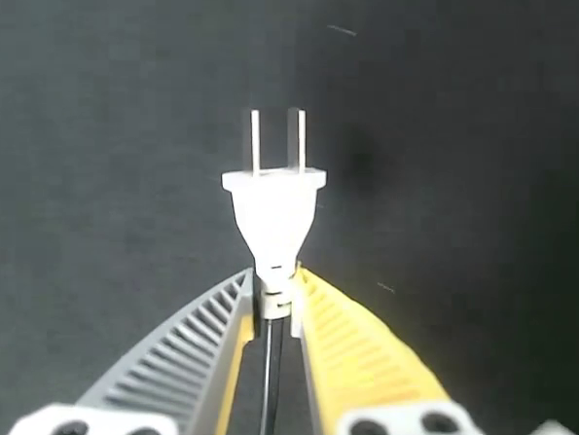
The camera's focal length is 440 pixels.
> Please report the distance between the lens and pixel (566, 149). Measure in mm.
145
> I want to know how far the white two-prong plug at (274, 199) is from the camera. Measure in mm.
114
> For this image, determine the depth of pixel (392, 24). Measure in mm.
136
